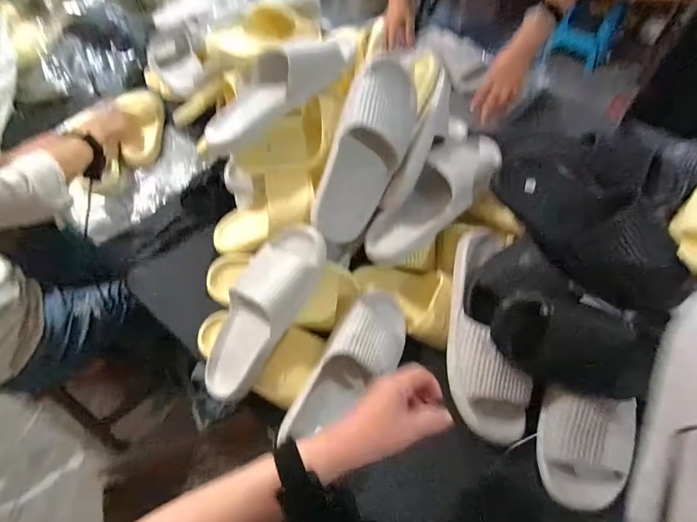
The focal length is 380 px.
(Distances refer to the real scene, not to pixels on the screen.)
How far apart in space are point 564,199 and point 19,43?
4.127 feet

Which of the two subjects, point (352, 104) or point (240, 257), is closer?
point (352, 104)

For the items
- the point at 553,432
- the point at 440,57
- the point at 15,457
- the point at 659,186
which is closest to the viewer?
the point at 553,432

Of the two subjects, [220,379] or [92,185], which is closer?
[220,379]

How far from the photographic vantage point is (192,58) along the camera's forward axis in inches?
34.20

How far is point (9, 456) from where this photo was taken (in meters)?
1.28

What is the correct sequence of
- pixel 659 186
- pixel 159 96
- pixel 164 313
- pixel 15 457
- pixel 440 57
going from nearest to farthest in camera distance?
pixel 659 186, pixel 164 313, pixel 159 96, pixel 440 57, pixel 15 457

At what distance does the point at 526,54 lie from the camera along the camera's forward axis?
0.83 m

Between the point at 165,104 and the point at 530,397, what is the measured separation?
0.97 m

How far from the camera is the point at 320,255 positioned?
0.53 metres

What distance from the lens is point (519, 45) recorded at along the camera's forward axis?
83.1cm

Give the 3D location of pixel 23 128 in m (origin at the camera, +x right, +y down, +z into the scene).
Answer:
(-0.819, -0.336, 0.960)

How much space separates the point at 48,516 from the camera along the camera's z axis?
121.0 centimetres

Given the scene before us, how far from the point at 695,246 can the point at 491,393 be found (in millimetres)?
359

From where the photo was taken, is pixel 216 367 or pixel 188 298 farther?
pixel 188 298

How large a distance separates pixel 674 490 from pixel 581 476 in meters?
0.14

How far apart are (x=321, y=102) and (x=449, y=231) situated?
0.28m

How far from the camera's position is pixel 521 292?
47.9cm

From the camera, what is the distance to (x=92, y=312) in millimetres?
870

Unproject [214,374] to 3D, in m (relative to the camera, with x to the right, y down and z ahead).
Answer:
(-0.190, 0.161, 0.540)

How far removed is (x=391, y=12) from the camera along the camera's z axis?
1.03 m

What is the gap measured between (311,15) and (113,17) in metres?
0.56

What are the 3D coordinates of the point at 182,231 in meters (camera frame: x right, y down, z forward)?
(-0.315, -0.055, 0.723)
